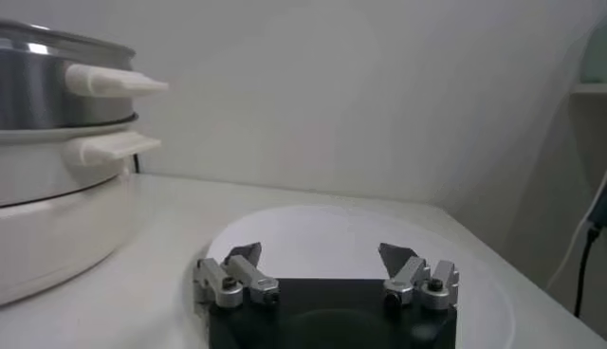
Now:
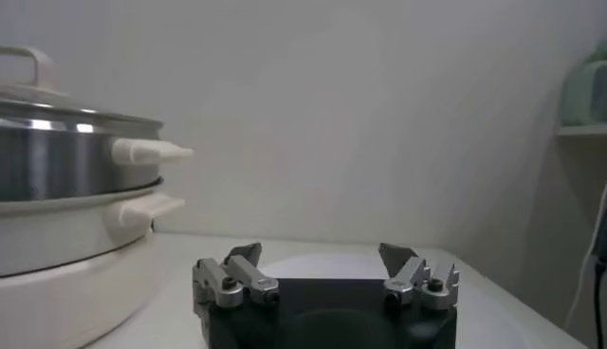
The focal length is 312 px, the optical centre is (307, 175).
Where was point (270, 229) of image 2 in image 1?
[260, 176]
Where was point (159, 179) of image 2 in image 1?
[134, 115]
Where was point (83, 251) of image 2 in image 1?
[42, 191]
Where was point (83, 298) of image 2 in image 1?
[46, 239]
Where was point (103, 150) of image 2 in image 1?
[58, 76]
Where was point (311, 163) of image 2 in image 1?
[305, 109]
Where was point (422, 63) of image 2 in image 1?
[436, 0]
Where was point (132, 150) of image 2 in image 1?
[90, 78]
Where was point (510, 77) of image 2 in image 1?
[533, 23]
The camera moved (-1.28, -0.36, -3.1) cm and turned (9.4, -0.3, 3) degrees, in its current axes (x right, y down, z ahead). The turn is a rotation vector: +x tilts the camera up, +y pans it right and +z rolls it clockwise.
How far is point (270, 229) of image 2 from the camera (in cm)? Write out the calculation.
Match in image 1: (260, 176)
Lens distortion: small
With the camera's turn undone = (260, 176) rotated by (-9.4, 0.3, -3) degrees = (262, 230)
Disparity in x = 262 - 270 = -8 px, too small to triangulate
Depth: about 67.3 cm
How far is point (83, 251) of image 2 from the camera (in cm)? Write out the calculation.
Match in image 1: (42, 191)
Lens distortion: small
With the camera's turn undone = (42, 191) rotated by (-9.4, 0.3, -3) degrees = (41, 257)
Disparity in x = 41 - 83 = -42 px
Pixels from centre = 41 - 307 = -266 px
Depth = (focal length * move right - pixels from centre * move ahead) / disparity = (312 * (-1.28) - (-266) * (-3.1)) / (-42) = (-399.36 - 824.6) / (-42) = -1223.96 / (-42) = 29.1 cm
